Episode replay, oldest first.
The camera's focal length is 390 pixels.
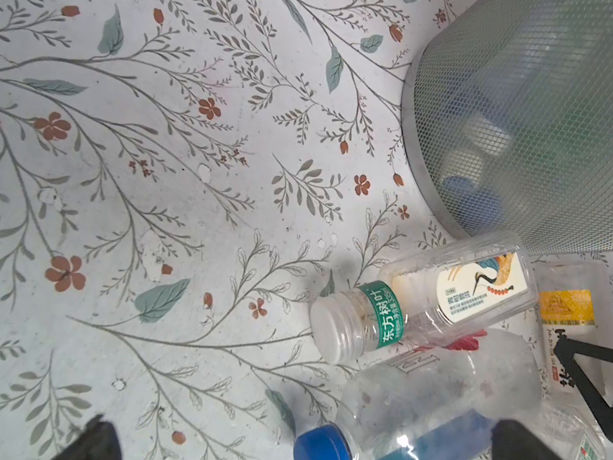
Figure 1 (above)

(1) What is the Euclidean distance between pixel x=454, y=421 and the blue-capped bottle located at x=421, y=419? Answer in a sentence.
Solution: distance from pixel x=454, y=421 to the blue-capped bottle located at x=421, y=419 is roughly 2.6 cm
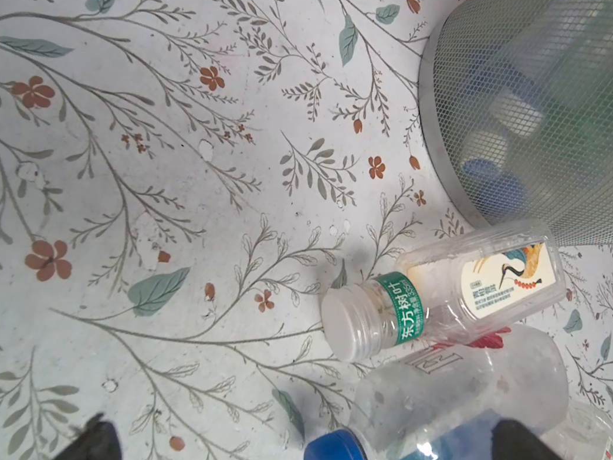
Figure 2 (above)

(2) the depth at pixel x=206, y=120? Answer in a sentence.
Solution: Looking through the camera, pixel x=206, y=120 is about 22.9 cm away.
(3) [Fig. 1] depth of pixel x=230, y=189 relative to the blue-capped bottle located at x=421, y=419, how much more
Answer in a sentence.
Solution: Relative to the camera, pixel x=230, y=189 is deeper than the blue-capped bottle located at x=421, y=419 by 3.7 cm.
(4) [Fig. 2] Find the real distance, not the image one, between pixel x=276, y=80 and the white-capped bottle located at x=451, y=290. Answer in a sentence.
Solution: distance from pixel x=276, y=80 to the white-capped bottle located at x=451, y=290 is roughly 16.4 cm
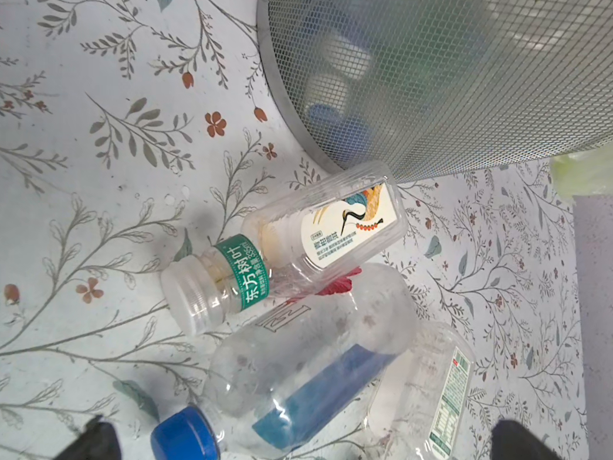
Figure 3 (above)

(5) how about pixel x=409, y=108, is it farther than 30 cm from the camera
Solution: no
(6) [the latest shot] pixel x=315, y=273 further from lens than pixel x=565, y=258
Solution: no
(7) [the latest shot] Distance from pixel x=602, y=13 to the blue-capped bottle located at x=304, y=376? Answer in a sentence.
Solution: The segment joining the blue-capped bottle located at x=304, y=376 and pixel x=602, y=13 has a length of 20.3 cm.
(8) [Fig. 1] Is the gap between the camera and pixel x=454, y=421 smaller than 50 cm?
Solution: yes
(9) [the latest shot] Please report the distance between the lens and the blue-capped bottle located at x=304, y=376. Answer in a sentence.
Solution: The range from the camera to the blue-capped bottle located at x=304, y=376 is 21.0 cm.
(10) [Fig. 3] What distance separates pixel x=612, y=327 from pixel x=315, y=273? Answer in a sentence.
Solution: The direct distance between pixel x=612, y=327 and pixel x=315, y=273 works out to 71.5 cm.
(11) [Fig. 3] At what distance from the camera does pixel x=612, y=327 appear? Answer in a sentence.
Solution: Judging by eye, pixel x=612, y=327 is 69.1 cm from the camera.
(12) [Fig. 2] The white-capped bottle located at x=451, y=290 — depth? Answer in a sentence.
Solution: The range from the camera to the white-capped bottle located at x=451, y=290 is 23.0 cm.
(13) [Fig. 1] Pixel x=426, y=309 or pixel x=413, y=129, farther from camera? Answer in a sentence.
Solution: Looking at pixel x=426, y=309 and pixel x=413, y=129, the one further back is pixel x=413, y=129.
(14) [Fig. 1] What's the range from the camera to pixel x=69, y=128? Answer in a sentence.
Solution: Pixel x=69, y=128 sits 22.1 cm from the camera.
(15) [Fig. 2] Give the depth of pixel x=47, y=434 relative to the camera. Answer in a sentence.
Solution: Measured from the camera, pixel x=47, y=434 is 17.6 cm away.
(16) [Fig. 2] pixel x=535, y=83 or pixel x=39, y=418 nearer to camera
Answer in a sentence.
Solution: For pixel x=535, y=83 versus pixel x=39, y=418, closer to the camera is pixel x=39, y=418.
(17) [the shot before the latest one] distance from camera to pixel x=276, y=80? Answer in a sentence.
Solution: From the lens, pixel x=276, y=80 is about 25.6 cm away.
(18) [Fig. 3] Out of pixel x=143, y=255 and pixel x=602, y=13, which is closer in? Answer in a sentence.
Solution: Between pixel x=143, y=255 and pixel x=602, y=13, the one closer to the camera is pixel x=602, y=13.
